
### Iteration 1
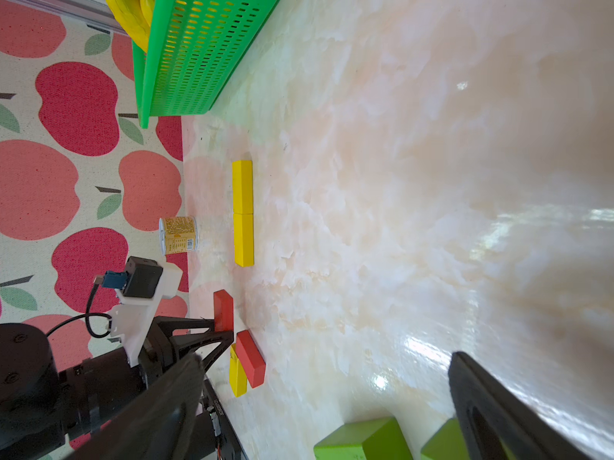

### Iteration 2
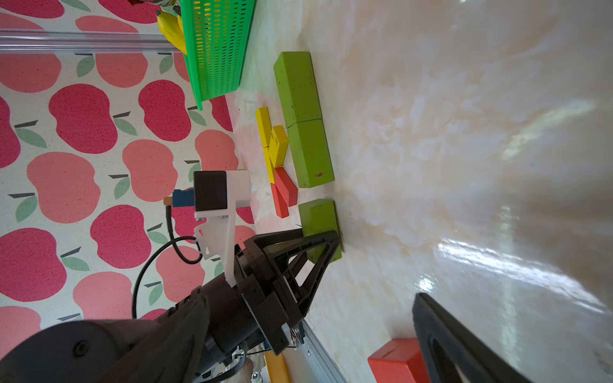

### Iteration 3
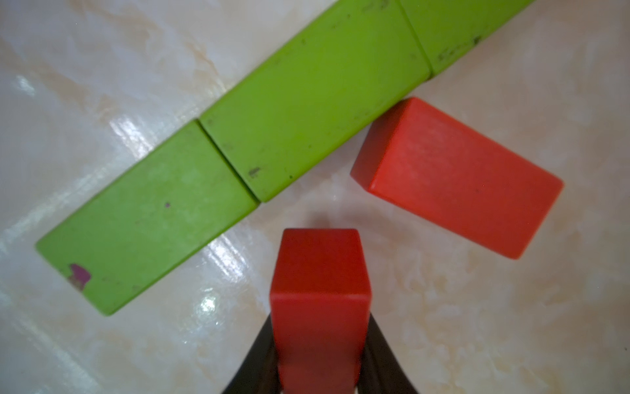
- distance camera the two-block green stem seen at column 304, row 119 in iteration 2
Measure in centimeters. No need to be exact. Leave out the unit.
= 21
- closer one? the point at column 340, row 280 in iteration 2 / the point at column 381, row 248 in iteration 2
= point at column 381, row 248 in iteration 2
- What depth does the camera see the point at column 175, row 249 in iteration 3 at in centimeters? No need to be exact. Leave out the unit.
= 7
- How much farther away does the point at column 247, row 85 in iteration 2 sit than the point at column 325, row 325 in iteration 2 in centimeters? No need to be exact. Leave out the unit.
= 9
